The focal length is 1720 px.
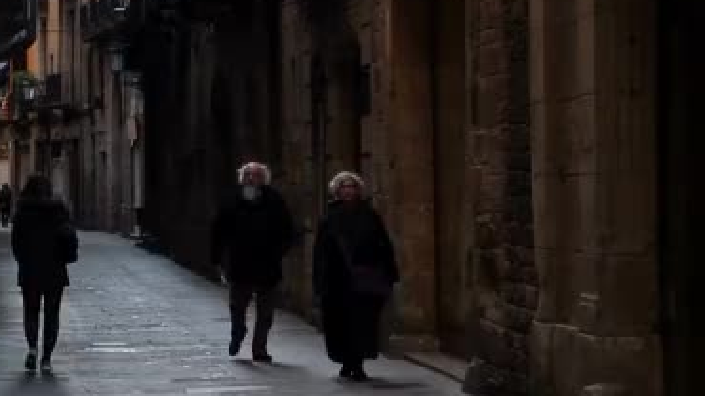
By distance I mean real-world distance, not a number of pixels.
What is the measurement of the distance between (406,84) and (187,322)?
4.82 metres

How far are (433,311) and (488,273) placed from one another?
325 centimetres

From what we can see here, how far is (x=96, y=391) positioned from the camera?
11956 millimetres

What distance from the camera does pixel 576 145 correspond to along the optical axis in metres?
9.58

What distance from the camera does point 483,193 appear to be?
455 inches

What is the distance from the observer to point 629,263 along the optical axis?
904cm

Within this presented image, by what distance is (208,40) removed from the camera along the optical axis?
87.7 ft

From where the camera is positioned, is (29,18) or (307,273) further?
(29,18)

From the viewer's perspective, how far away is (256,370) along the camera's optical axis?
43.6 feet

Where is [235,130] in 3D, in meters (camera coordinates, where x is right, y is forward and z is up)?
(-1.62, 23.70, 0.93)

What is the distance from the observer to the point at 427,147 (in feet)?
48.0

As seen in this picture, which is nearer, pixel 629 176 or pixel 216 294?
pixel 629 176

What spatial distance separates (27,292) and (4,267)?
59.1 feet

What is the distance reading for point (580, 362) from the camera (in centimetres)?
925

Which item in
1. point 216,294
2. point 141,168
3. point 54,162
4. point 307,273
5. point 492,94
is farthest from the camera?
point 54,162

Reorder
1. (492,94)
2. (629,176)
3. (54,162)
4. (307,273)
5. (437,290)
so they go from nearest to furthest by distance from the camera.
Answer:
(629,176), (492,94), (437,290), (307,273), (54,162)

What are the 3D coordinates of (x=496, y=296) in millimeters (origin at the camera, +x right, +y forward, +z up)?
(940, 11210, -641)

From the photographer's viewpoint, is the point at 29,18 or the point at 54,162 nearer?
the point at 29,18

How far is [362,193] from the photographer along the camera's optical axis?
12946 millimetres

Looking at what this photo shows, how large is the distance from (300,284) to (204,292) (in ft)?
14.7

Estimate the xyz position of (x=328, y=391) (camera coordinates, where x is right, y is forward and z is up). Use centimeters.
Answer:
(-16, 1186, -133)

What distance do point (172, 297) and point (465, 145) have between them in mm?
9944

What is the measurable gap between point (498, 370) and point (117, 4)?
31.8 meters
